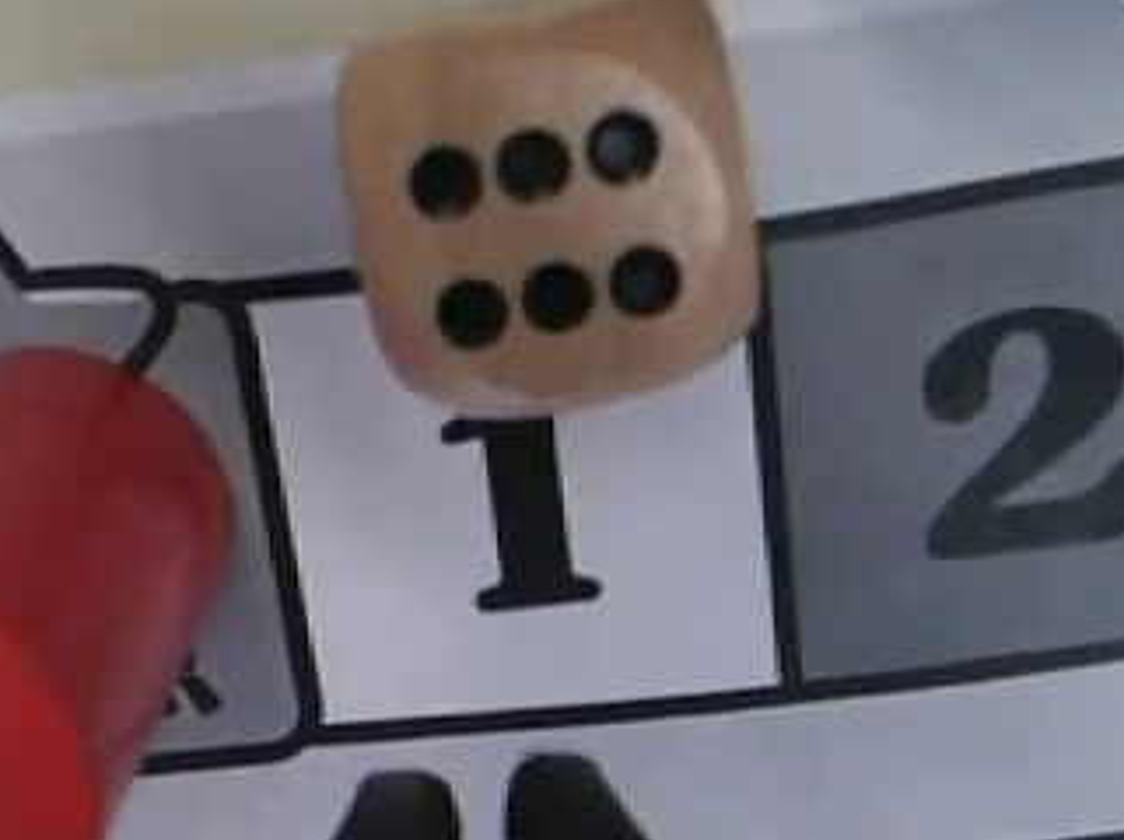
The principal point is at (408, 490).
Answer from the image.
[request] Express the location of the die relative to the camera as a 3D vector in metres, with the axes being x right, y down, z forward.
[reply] [0.010, -0.023, 0.125]
